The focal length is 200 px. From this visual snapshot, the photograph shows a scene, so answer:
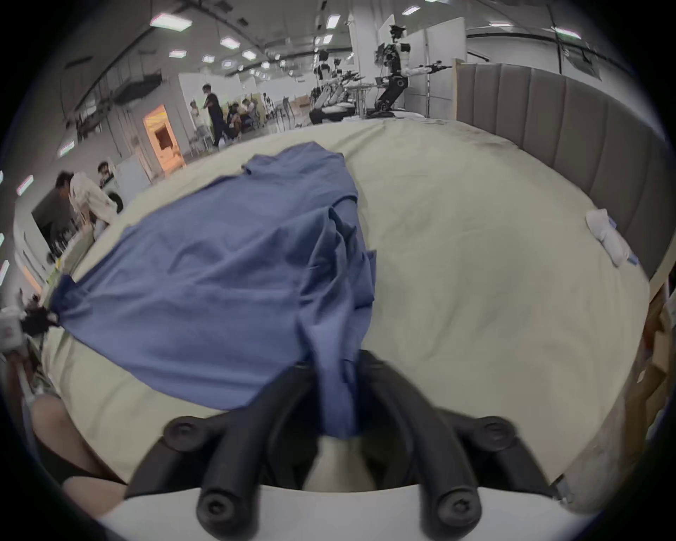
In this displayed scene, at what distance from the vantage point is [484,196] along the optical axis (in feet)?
0.661

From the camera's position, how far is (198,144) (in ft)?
14.255

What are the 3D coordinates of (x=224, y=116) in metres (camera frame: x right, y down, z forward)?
(-3.649, -4.943, 4.478)

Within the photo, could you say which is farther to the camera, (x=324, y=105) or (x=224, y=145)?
(x=224, y=145)

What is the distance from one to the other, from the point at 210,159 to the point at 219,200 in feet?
2.170

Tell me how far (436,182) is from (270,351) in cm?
26.7

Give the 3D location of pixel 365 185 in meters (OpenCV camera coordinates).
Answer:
(0.034, -0.108, 0.237)

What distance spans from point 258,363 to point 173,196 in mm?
586

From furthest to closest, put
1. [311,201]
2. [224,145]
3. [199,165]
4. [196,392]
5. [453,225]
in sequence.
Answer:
[224,145] → [199,165] → [311,201] → [453,225] → [196,392]

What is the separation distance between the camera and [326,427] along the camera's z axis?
7.5cm

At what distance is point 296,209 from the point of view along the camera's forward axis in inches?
8.10

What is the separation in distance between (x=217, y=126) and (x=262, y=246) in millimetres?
7498

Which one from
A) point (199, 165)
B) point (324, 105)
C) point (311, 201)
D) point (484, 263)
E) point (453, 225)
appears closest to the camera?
point (484, 263)

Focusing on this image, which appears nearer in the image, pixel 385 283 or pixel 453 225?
pixel 385 283

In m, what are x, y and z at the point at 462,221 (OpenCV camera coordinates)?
(0.124, -0.050, 0.172)

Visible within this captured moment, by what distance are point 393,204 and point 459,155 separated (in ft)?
0.847

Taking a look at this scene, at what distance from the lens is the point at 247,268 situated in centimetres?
13.6

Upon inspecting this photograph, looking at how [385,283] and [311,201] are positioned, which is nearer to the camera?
[385,283]

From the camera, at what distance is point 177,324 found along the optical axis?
11.1 centimetres

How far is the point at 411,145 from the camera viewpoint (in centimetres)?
35.1

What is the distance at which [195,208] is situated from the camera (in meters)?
0.277

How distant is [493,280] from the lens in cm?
12.4

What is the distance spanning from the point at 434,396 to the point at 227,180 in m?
0.449
